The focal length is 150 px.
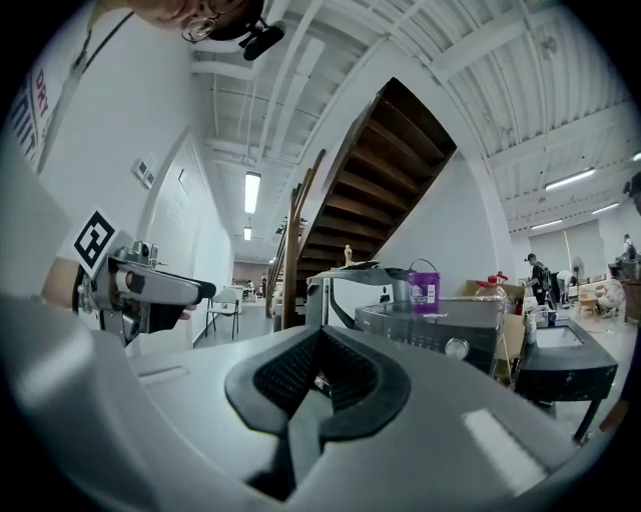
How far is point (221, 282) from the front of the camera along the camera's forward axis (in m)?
2.95

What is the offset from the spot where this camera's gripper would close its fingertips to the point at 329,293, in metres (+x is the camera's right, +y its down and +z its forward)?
(0.047, 0.267, 1.004)

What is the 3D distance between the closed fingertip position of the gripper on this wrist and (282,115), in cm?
155.0

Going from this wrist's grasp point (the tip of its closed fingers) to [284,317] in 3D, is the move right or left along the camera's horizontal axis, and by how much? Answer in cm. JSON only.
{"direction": "left", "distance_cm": 48.5}

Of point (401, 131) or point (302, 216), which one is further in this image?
point (302, 216)

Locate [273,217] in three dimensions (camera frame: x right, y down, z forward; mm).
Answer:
(-1169, -792, 3411)

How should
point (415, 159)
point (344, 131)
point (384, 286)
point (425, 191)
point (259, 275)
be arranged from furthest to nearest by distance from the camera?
1. point (259, 275)
2. point (425, 191)
3. point (415, 159)
4. point (344, 131)
5. point (384, 286)

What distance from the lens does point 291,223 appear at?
6.726 ft

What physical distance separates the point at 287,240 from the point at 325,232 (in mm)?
508

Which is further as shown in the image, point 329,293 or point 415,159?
point 415,159

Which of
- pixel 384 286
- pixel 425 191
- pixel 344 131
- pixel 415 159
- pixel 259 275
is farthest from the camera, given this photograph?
pixel 259 275

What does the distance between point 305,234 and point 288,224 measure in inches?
15.72

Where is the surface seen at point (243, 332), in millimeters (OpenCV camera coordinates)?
(-1384, 1417, 2260)

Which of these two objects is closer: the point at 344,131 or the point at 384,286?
the point at 384,286

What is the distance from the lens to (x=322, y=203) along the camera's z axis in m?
1.50

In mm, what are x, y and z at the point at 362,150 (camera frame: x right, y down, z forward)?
(365, -960, 1263)

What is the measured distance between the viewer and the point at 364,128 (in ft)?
3.50

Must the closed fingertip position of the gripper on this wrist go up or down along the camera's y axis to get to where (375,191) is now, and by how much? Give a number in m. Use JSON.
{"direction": "up", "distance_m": 0.723}

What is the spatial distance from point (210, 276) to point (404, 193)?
10.646ft

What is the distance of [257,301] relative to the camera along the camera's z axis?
3.76 metres

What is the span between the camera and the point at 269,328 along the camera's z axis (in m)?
2.62

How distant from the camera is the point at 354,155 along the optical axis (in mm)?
1223

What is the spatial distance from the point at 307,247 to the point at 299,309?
3.027ft

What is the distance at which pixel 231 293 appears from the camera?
2.34 m

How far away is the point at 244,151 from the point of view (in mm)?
1397

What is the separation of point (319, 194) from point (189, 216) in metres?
1.46

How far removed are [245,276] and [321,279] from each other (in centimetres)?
326.5
